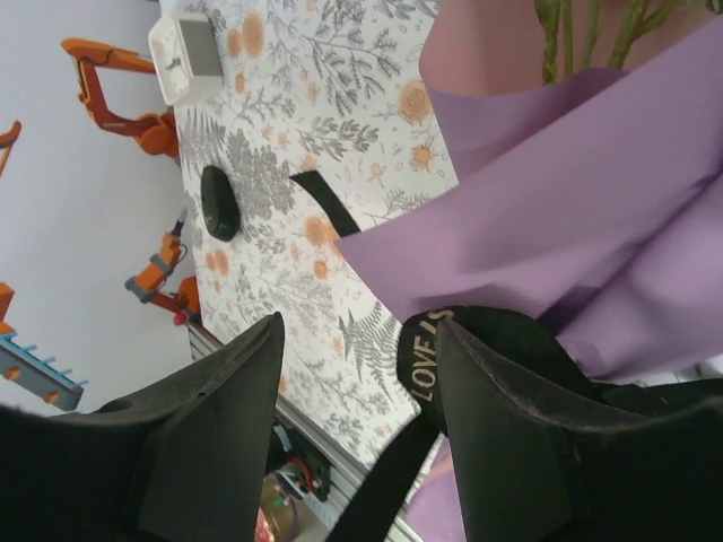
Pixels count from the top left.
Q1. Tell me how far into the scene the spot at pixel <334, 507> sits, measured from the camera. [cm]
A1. 55.9 centimetres

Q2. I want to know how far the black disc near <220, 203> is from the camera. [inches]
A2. 21.1 inches

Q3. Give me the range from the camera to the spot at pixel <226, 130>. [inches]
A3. 20.7 inches

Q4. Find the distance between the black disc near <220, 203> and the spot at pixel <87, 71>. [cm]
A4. 28.3 centimetres

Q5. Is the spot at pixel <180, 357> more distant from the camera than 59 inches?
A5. No

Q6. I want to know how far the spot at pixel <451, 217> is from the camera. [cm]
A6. 15.4 centimetres

